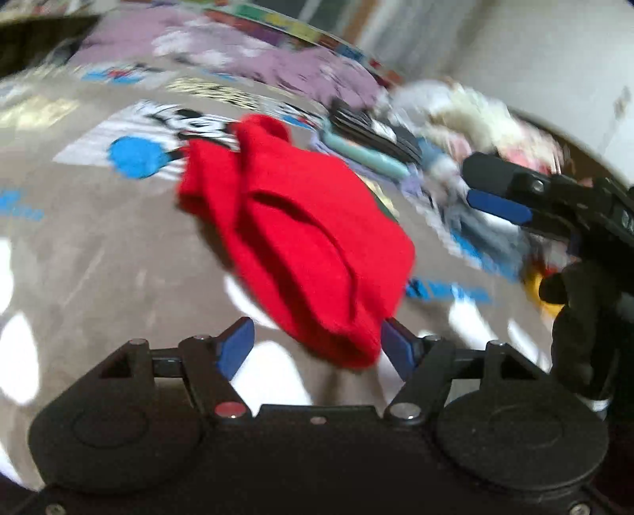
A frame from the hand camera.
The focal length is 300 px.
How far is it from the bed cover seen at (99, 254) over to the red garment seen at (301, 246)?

around 14.8cm

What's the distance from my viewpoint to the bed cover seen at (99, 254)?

around 16.9cm

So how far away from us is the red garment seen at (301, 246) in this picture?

around 20.0cm

